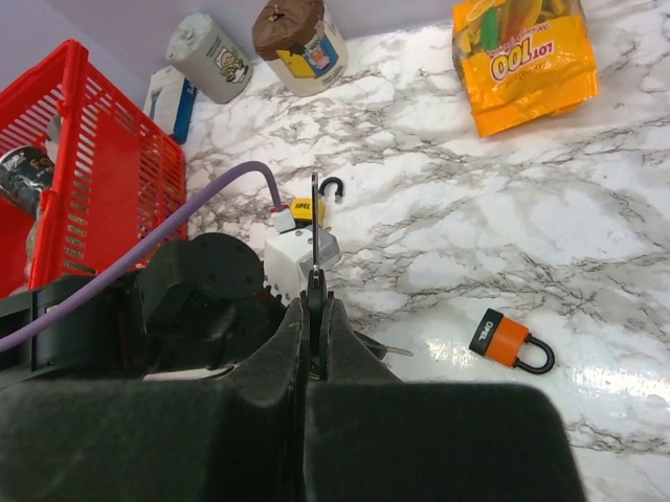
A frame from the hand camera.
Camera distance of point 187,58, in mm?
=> 672mm
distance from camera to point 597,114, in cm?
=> 44.0cm
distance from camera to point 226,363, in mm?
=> 334mm
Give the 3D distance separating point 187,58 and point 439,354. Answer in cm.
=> 60.5cm
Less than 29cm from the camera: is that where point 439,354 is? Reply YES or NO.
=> NO
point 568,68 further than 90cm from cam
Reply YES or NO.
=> NO
